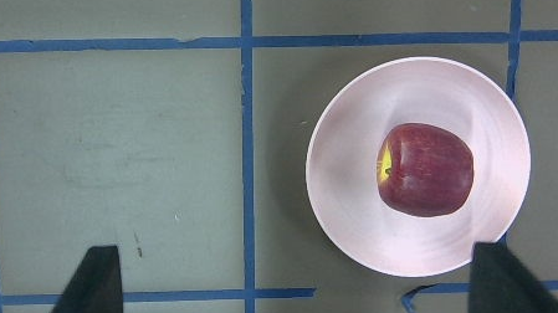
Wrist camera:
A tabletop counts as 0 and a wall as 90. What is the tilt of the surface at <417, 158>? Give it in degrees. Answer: 28
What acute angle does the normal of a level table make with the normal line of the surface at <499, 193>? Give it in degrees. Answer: 40
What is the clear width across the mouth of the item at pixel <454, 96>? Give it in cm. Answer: 19
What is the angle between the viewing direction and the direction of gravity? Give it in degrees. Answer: 13
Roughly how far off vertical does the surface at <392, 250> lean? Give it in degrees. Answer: 58
